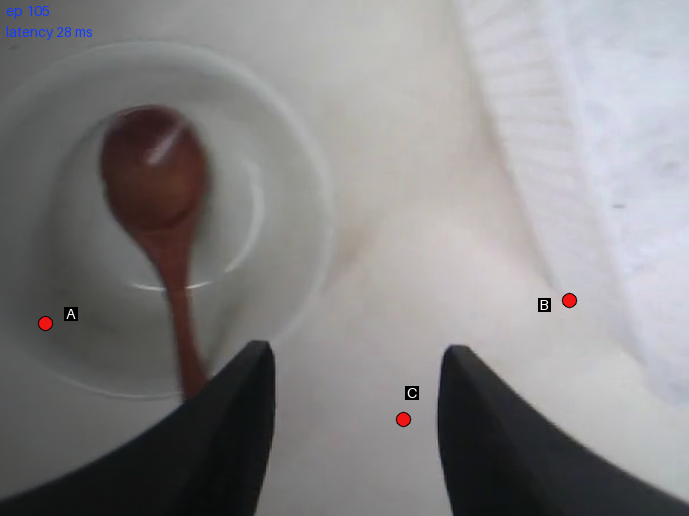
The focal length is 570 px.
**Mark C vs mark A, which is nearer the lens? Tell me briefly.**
Mark A is closer.

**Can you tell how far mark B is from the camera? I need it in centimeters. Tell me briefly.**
The depth is 27.1 cm.

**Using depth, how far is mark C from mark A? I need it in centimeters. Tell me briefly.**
My estimate is 17.2 cm.

